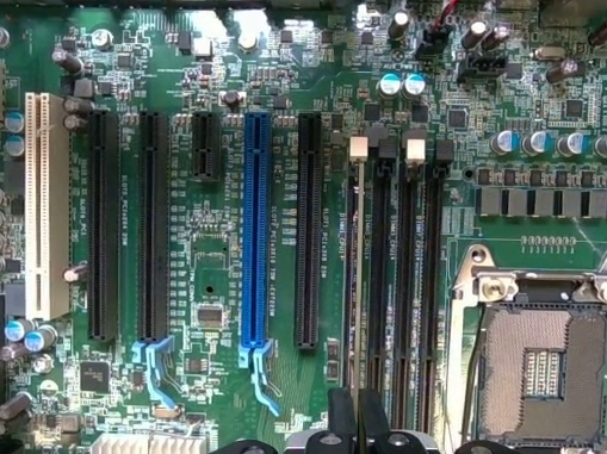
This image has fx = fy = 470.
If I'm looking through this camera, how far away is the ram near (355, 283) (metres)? The camera is 0.185 m from the ram near (355, 283).
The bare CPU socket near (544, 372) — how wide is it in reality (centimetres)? Approximately 4.9 cm.
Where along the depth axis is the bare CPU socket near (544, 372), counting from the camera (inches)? 7.4 in.
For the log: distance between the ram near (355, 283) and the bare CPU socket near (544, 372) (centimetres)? It comes to 8.5 cm.
